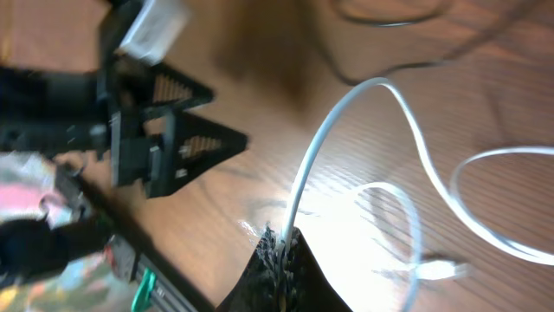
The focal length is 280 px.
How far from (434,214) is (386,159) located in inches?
2.29

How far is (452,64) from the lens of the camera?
21.3 cm

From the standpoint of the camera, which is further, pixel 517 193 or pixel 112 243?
pixel 112 243

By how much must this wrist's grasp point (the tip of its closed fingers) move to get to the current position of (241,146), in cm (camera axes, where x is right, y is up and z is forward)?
(-2.7, 4.1, 13.7)

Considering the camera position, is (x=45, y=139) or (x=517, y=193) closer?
(x=45, y=139)

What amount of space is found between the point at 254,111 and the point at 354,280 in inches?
7.97

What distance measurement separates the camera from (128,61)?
0.207 meters

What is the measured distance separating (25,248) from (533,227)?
21.61 inches

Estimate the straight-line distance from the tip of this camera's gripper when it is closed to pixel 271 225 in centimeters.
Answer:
22.7

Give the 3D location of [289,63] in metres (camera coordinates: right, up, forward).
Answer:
(0.015, 0.093, 0.286)

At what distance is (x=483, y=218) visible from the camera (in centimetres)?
21.2

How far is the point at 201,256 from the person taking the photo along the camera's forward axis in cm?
38.5

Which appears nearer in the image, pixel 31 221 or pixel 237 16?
pixel 237 16

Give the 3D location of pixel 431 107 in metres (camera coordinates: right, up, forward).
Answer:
(0.126, 0.038, 0.223)

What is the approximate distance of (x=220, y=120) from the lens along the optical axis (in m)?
0.342

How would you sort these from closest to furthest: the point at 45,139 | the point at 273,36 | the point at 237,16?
the point at 45,139, the point at 273,36, the point at 237,16

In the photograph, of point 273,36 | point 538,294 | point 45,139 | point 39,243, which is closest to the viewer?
point 45,139

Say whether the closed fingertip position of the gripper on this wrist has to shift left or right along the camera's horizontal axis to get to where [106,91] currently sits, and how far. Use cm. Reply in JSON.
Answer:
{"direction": "left", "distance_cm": 11.0}

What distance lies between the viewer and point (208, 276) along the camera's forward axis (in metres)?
0.381

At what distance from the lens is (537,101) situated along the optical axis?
190mm

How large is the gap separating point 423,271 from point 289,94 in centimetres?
20.3

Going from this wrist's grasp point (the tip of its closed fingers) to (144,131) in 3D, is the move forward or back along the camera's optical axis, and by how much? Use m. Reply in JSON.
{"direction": "forward", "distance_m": 0.090}

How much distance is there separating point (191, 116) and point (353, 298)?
9.02 inches

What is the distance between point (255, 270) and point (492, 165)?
216 millimetres

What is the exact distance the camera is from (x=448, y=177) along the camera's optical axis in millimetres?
222

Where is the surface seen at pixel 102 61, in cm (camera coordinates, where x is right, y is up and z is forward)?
(-11.8, 6.4, 19.1)

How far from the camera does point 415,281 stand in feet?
0.794
